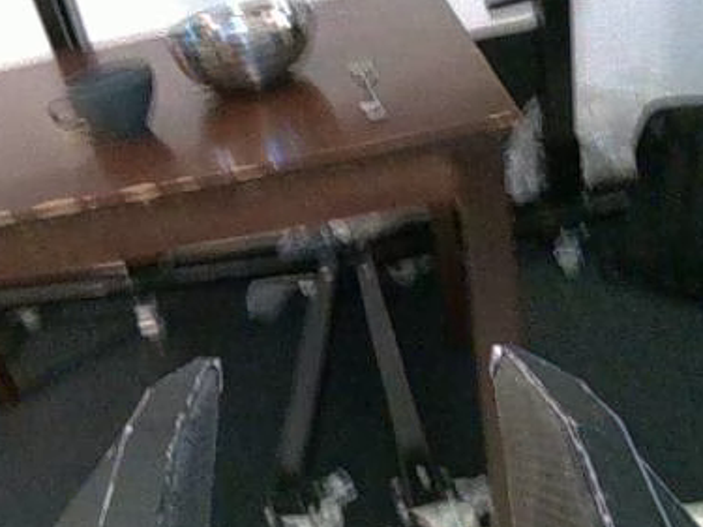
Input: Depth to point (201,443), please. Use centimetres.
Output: Roughly 9.4 cm.
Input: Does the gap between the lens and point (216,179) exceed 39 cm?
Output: Yes.
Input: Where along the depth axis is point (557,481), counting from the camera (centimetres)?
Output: Roughly 8.8 cm.
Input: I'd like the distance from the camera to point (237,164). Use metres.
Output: Roughly 0.635 m.
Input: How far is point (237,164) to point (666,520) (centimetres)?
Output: Roughly 58.4 cm.
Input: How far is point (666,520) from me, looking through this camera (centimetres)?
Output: Roughly 7.6 cm.
